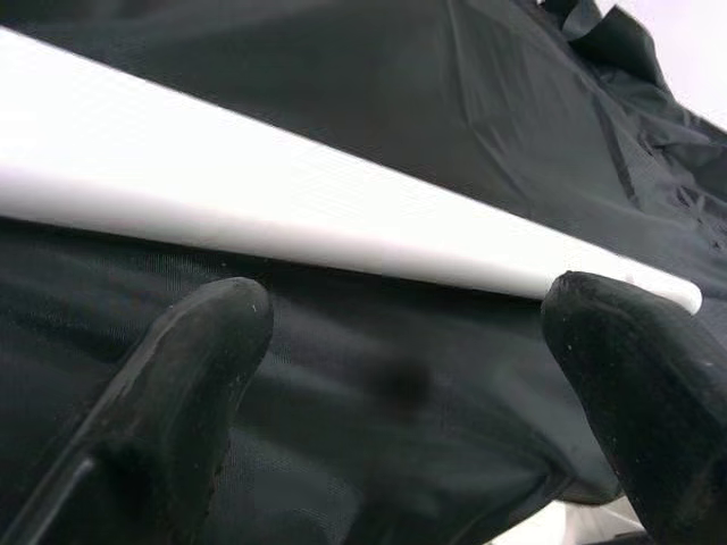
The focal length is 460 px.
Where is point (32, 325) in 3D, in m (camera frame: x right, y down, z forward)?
(-0.071, 0.012, 0.096)

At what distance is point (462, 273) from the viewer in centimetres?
13.1

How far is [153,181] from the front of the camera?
92 millimetres

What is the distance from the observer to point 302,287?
128 mm

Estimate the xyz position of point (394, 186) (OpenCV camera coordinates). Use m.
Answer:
(0.007, -0.022, 0.123)

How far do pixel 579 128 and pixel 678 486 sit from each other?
1.122 feet

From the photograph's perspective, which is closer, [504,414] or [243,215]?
[243,215]

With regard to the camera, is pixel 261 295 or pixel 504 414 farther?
pixel 504 414

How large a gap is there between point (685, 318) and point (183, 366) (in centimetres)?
7.4

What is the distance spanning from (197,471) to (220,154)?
63 mm

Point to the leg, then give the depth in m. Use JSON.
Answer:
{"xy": [284, 204], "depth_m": 0.104}

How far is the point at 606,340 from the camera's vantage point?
0.075 metres

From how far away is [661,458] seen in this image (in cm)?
6.4

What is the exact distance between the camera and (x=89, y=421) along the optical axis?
5.6cm

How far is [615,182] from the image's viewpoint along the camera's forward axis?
13.16 inches

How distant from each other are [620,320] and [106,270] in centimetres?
10.6

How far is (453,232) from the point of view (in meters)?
0.130

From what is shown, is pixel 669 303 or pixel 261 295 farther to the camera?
pixel 261 295
